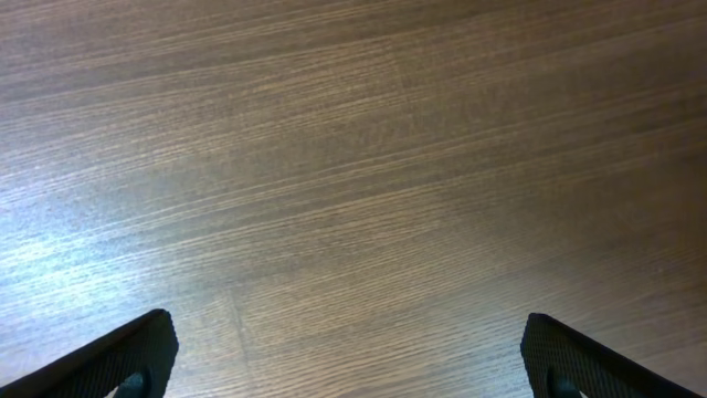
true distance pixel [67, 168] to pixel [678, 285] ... 19 inches.
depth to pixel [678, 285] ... 11 inches.
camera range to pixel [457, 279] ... 11 inches.
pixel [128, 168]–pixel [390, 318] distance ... 9 inches.
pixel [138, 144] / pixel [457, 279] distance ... 10 inches.
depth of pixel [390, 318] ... 11 inches.
